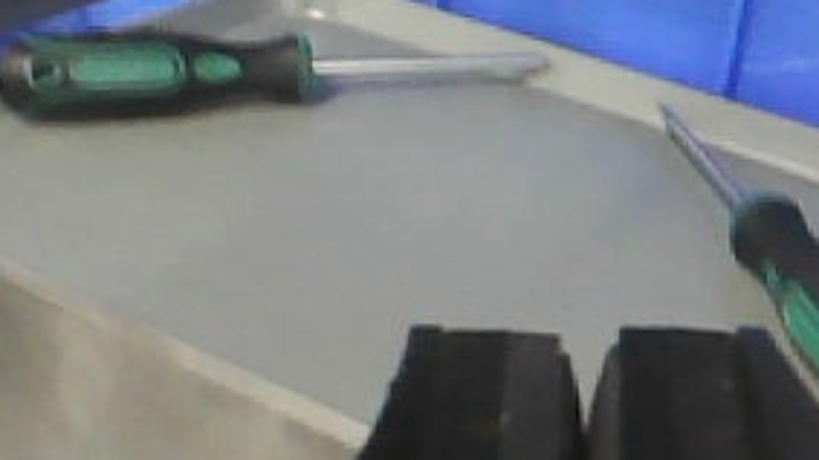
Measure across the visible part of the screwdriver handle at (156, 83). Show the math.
Real span ≈ 3.1 cm
Opposite edges: (153, 28), (158, 115)
Apparent span = √((158 - 153)² + (115 - 28)²) = 87 px
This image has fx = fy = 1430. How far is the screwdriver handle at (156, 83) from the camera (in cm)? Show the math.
Distance from the camera = focal length × real span / apparent span = 1430 × 3.1 / 87 = 51.0 cm
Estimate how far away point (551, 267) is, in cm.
46.4
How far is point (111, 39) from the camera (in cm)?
51.1
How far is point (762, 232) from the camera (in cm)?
45.8
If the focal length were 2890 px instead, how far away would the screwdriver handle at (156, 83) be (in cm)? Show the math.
Distance from the camera = focal length × real span / apparent span = 2890 × 3.1 / 87 = 103.0 cm
